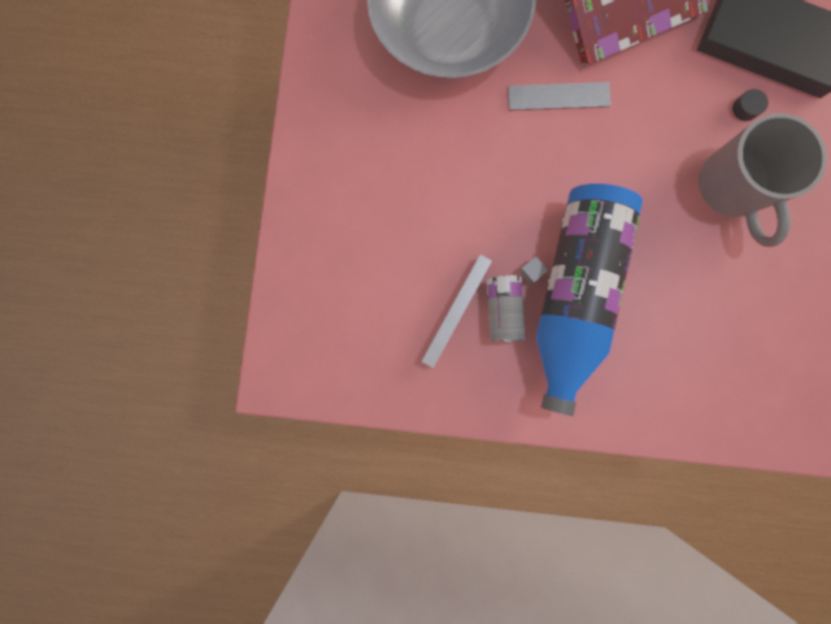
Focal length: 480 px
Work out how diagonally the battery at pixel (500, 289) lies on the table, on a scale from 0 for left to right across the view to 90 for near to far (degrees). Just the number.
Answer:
87
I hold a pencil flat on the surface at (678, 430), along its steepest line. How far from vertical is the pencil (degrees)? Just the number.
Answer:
90
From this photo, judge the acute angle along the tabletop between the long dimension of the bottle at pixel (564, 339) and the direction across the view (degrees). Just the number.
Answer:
76
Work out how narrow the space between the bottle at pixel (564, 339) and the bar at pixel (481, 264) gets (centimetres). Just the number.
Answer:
6
